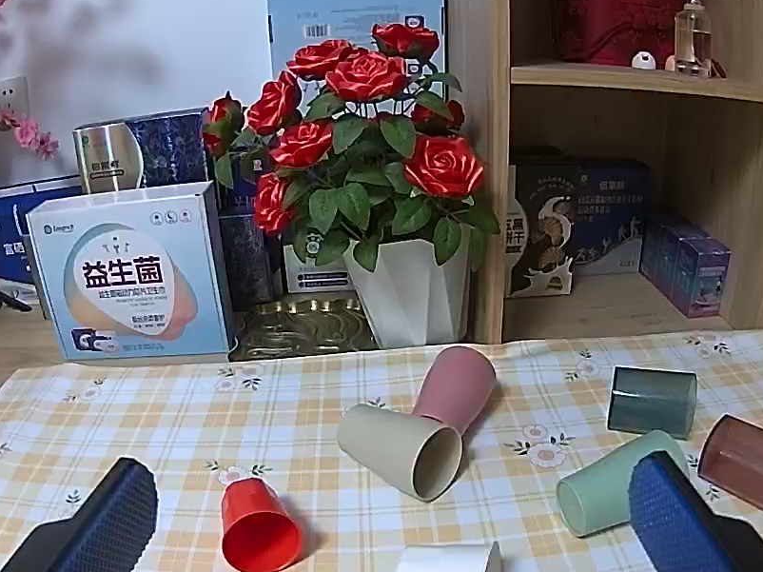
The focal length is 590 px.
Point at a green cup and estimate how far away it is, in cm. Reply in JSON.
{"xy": [596, 493], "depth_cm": 43.2}
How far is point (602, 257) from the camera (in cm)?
98.9
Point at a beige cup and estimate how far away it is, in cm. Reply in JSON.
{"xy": [417, 455], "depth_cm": 47.4}
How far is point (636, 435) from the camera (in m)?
0.57
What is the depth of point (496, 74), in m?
0.59
